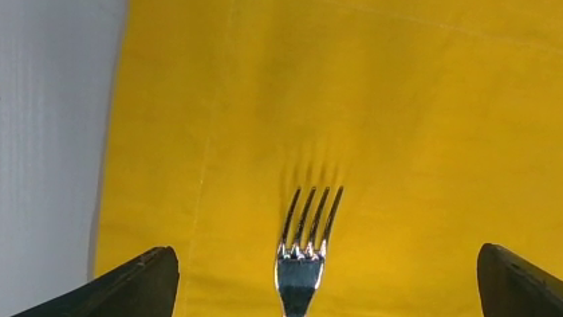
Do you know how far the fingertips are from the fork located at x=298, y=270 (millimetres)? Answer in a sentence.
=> Measured at the fingertips, my distance to the fork located at x=298, y=270 is 110 mm.
